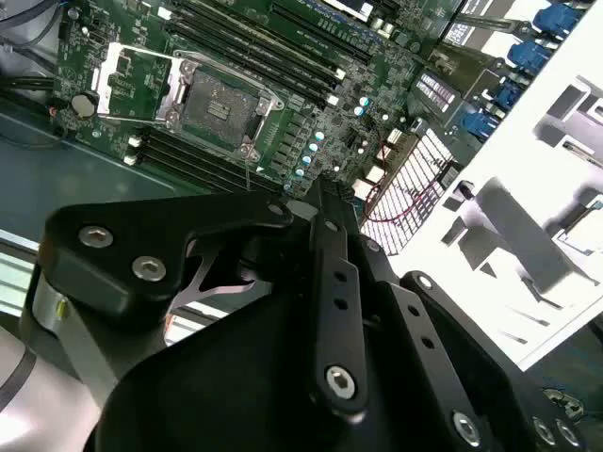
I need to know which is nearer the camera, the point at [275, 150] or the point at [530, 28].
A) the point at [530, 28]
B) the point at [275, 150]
A) the point at [530, 28]
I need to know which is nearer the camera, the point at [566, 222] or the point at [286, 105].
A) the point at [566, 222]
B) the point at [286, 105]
B) the point at [286, 105]
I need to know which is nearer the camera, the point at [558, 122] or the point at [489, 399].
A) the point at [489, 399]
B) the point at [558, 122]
A) the point at [489, 399]
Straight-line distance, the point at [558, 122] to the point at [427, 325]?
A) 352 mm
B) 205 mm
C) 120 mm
A) 352 mm
